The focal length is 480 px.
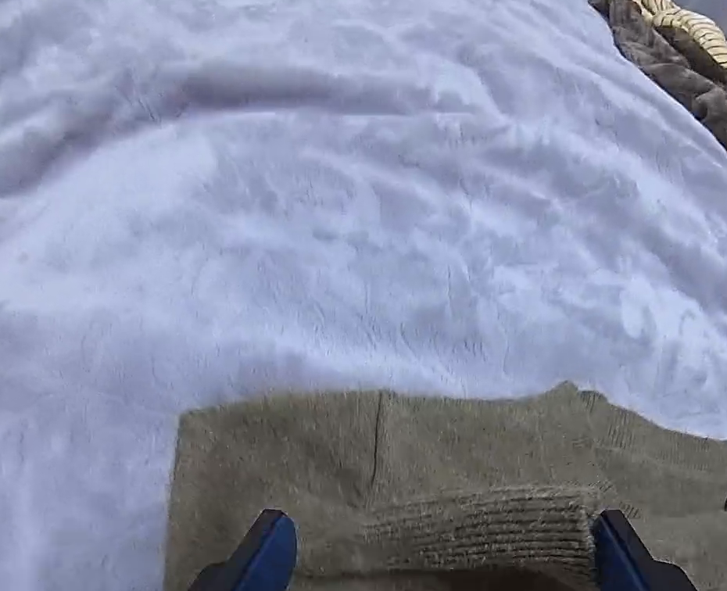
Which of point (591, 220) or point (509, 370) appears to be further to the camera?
point (591, 220)

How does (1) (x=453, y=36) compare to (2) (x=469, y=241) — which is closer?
(2) (x=469, y=241)

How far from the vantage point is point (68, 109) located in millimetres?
282

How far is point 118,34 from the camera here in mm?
341

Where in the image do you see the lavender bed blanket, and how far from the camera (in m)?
(251, 184), 0.269 m

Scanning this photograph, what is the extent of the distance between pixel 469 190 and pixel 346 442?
182 millimetres

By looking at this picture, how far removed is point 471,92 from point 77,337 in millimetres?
349

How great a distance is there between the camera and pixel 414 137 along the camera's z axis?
30.3 cm

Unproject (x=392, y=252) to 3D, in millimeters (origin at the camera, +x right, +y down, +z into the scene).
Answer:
(15, -23, 260)

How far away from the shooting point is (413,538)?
6.28 inches

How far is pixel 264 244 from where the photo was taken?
0.247 m

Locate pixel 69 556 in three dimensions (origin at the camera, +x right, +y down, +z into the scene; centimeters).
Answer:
(-12.6, 9.6, 15.1)

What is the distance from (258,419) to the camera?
19.6 centimetres

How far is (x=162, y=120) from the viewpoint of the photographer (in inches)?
11.99

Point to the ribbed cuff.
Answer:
[478, 531]

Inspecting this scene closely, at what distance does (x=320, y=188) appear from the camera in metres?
0.272

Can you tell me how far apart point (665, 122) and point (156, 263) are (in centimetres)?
53.2

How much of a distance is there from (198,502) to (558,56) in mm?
545

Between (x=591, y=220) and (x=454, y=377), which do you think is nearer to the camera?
(x=454, y=377)
